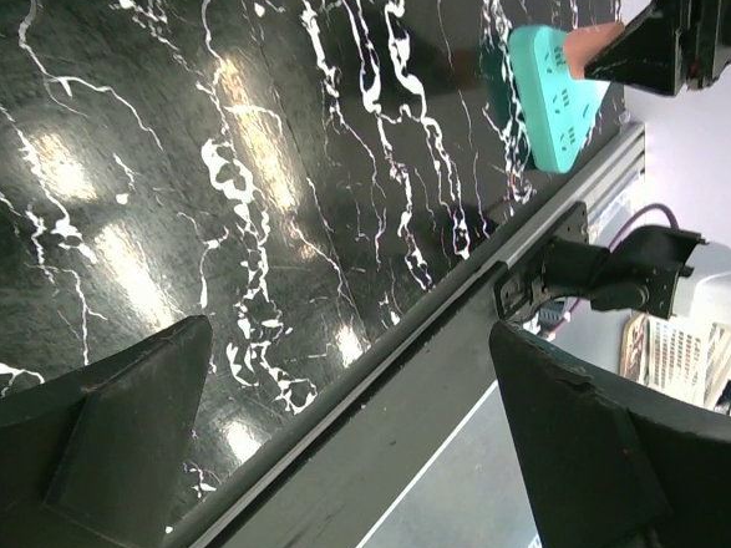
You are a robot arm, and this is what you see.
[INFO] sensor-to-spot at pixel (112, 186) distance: 25 centimeters.
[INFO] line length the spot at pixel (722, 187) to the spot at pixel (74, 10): 79 centimeters.
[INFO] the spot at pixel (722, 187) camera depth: 69 centimeters.
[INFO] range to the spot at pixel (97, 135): 24 centimeters.
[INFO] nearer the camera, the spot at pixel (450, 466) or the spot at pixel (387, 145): The spot at pixel (387, 145).
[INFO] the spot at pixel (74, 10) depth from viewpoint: 22 centimeters.
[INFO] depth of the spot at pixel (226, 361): 31 centimeters.
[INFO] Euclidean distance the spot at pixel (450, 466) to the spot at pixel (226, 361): 31 centimeters.
